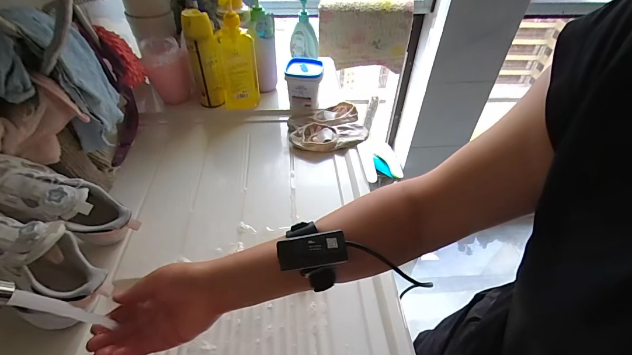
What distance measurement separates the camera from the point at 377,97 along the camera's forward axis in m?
1.64

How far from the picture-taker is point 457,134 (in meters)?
1.33

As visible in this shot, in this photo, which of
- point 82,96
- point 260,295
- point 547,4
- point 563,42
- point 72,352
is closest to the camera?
point 563,42

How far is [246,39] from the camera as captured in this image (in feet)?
2.44

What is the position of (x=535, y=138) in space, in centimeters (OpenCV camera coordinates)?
(16.1, -2.8, 23.9)

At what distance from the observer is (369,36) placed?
3.556 feet

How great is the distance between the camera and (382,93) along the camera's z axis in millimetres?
1624

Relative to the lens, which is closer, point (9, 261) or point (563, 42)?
point (563, 42)

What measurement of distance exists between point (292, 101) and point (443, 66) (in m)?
0.56

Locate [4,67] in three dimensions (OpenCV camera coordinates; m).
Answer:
(-0.418, -0.148, 0.438)

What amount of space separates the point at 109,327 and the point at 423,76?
1331mm

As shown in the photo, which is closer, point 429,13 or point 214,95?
point 214,95

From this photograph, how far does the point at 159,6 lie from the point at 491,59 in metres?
1.03

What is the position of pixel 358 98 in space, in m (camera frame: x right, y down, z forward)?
(0.210, -0.390, 1.620)

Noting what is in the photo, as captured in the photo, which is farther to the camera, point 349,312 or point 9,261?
point 349,312

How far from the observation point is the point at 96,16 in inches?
32.33

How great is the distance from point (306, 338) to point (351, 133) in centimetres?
45.9

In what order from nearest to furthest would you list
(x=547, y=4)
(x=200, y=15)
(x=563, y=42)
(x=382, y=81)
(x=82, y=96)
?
(x=563, y=42)
(x=82, y=96)
(x=200, y=15)
(x=547, y=4)
(x=382, y=81)

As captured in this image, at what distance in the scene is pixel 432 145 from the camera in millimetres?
1340

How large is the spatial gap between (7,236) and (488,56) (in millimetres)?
1284

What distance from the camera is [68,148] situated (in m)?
0.56

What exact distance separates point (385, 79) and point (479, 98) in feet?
1.49

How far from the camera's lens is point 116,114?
583mm
